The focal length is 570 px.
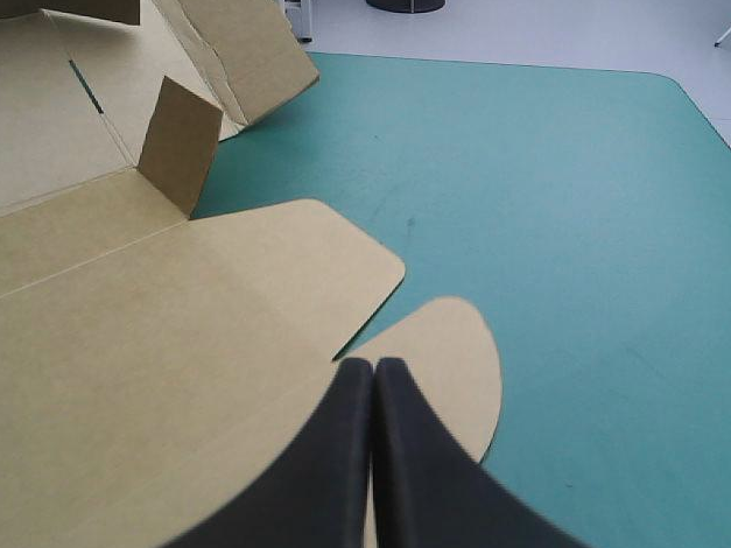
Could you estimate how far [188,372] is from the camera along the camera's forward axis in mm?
327

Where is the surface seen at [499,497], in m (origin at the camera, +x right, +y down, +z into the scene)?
(0.017, 0.028, 0.073)

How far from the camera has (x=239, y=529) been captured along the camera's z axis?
64 millimetres

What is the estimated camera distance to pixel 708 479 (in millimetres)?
302

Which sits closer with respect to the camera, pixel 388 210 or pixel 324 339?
pixel 324 339

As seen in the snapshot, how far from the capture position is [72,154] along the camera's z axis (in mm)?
455

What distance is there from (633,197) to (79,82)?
1.568ft

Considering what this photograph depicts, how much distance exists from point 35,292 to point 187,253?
0.094 m

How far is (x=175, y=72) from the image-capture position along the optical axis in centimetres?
52.3

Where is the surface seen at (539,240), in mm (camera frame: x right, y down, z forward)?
(133, -26, 441)

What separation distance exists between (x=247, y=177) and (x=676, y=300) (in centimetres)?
33.8

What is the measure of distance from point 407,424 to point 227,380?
0.250 meters

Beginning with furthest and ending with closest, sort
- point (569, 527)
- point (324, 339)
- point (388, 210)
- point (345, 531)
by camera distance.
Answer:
1. point (388, 210)
2. point (324, 339)
3. point (569, 527)
4. point (345, 531)

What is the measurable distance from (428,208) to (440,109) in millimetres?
185

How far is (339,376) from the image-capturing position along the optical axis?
107 mm

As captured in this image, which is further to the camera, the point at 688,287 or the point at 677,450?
the point at 688,287

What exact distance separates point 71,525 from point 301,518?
248mm

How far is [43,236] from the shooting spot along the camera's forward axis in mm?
404

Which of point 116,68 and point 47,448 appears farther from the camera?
point 116,68

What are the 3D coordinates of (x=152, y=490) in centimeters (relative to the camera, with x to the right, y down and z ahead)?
(-10.0, 10.1, 27.8)

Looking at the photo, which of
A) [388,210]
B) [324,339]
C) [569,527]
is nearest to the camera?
[569,527]

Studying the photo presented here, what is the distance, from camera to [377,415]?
0.328 feet

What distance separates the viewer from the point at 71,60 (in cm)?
48.1
